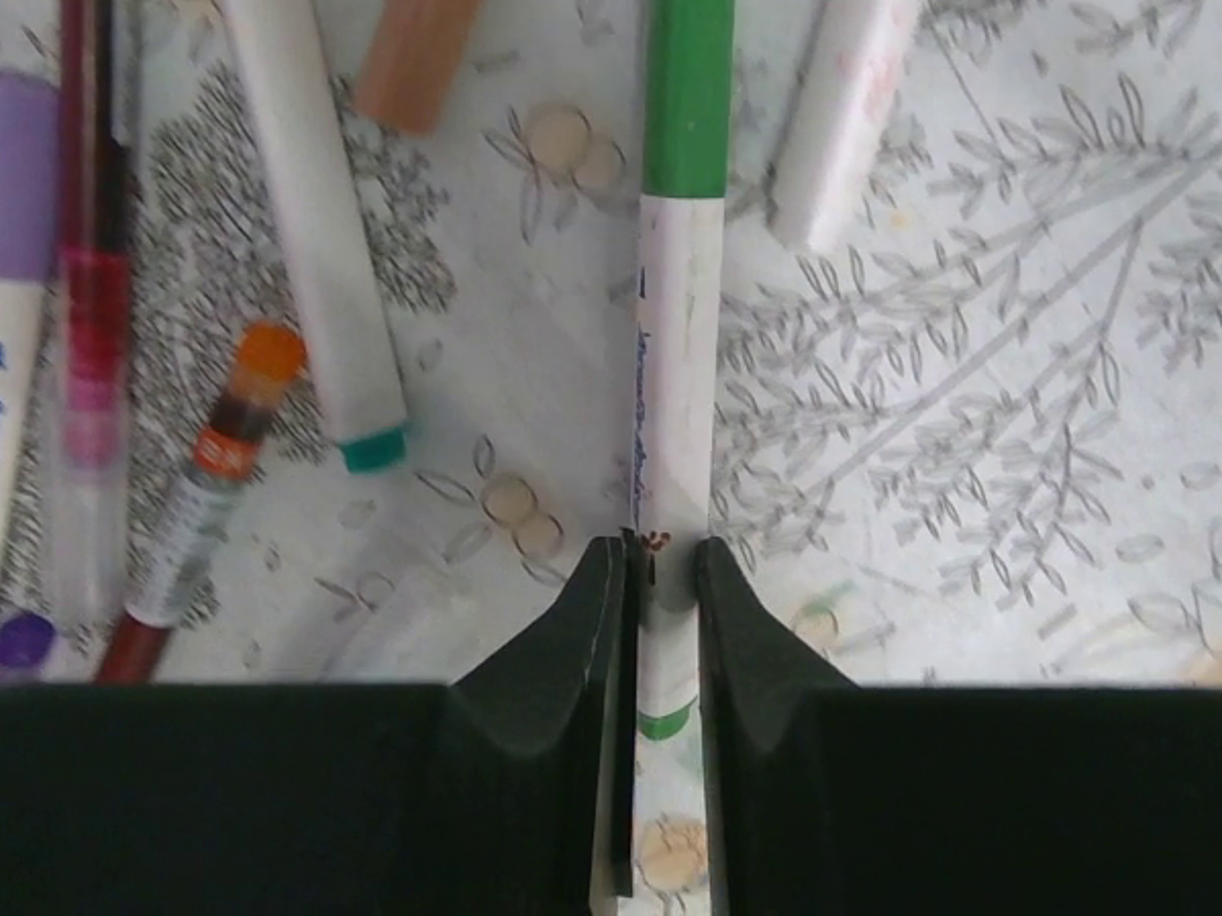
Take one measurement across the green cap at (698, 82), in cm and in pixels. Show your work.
Physical size ≈ 1.2 cm
Endpoints: (646, 81), (730, 84)
Size in pixels = sqrt((730 - 646)^2 + (84 - 81)^2) = 84 px
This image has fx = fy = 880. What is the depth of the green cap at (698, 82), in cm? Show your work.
Depth = focal length * physical size / size in pixels = 880 * 1.2 / 84 = 12.6 cm
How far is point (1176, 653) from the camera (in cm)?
15.5
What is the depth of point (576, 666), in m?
0.087
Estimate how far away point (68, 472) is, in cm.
14.6
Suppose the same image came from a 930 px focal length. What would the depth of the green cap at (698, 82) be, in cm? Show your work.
Depth = focal length * physical size / size in pixels = 930 * 1.2 / 84 = 13.3 cm
